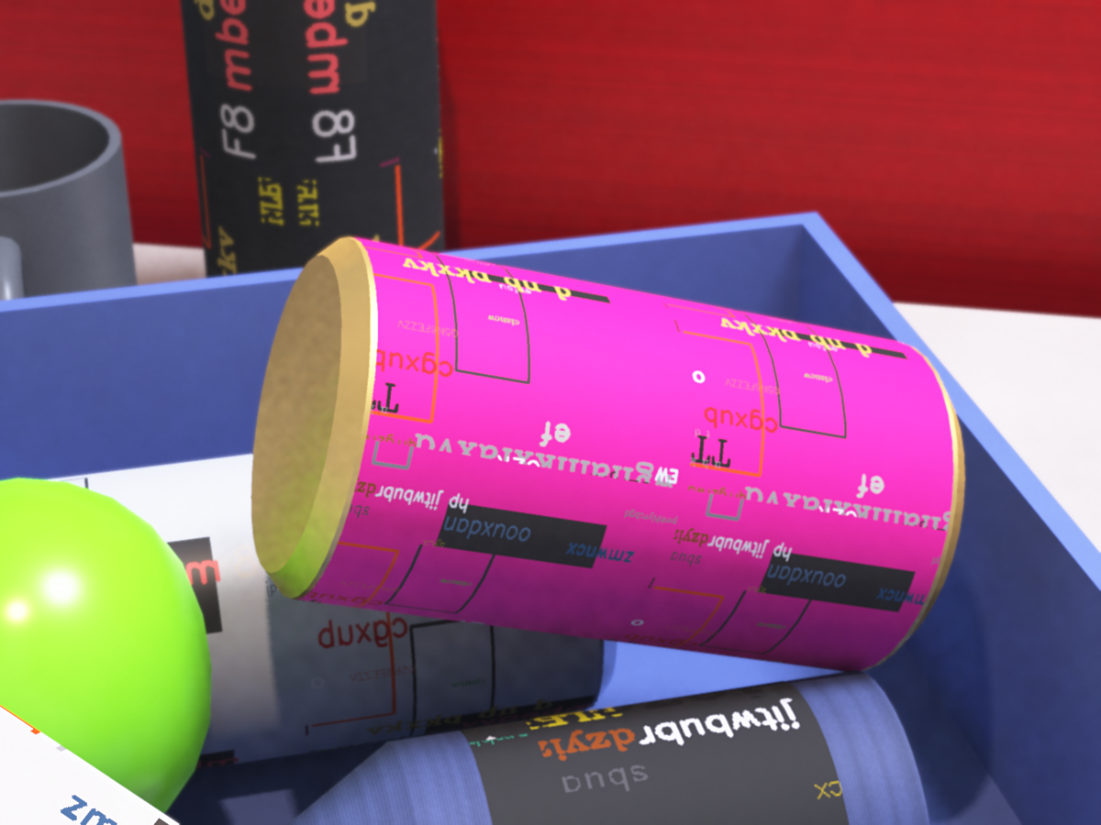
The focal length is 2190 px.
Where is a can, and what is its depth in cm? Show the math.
Location: (600, 463)
Edge pixels: (259, 410), (963, 502)
Span in the image = √((963 − 259)² + (502 − 410)²) = 710 px
Actual span ≈ 13.3 cm
Distance = focal length × actual span / span in the image = 2190 × 13.3 / 710 = 41.0 cm
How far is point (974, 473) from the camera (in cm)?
46.6
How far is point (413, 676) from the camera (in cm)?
45.7
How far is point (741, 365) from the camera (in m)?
0.397
